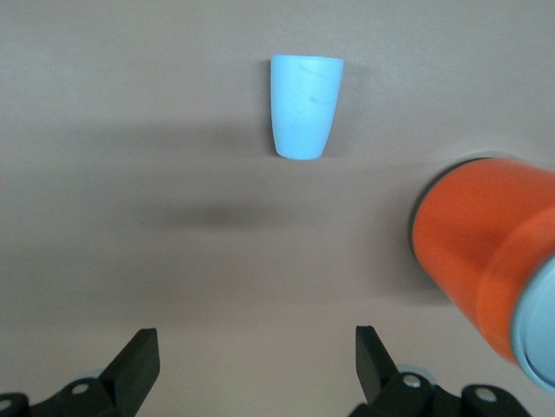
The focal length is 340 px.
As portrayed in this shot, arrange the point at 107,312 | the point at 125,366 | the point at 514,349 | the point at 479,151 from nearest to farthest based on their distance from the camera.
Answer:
1. the point at 125,366
2. the point at 514,349
3. the point at 479,151
4. the point at 107,312

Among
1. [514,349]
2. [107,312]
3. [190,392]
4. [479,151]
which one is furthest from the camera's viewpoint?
[190,392]

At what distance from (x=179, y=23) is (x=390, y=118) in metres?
0.269

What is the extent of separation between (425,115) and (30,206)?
20.70 inches

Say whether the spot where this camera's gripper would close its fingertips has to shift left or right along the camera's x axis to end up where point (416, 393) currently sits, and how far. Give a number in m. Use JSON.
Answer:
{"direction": "right", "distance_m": 0.051}

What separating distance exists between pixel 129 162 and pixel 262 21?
0.771 ft

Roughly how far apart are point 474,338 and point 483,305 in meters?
0.273

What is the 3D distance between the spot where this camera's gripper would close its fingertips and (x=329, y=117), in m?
0.258

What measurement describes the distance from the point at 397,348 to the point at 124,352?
0.483 metres

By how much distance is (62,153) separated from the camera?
1.395 ft

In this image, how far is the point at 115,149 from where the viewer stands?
423 mm

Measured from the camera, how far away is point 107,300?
495 mm

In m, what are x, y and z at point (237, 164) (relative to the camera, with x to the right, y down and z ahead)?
(-0.054, -0.057, 0.427)

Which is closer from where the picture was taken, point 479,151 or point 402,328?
point 479,151

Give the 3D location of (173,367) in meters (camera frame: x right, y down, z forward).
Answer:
(-0.171, 0.251, 0.533)

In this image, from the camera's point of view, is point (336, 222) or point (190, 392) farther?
point (190, 392)

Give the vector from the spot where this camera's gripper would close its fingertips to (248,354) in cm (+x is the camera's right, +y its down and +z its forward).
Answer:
(-3.8, 16.5, 35.9)

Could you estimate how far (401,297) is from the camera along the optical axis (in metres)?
0.485

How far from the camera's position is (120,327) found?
511 mm

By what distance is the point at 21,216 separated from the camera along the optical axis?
0.454 m

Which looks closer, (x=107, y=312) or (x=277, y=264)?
(x=277, y=264)

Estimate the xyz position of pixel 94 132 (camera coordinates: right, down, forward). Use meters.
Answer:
(-0.232, -0.096, 0.416)

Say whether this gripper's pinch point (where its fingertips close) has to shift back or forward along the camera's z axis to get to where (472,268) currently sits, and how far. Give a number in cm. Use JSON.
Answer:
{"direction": "forward", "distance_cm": 14.2}

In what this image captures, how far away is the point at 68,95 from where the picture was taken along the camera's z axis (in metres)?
0.402

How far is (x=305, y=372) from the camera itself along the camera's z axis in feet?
1.746

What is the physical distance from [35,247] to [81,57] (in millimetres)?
268

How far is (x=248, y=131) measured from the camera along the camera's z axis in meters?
0.413
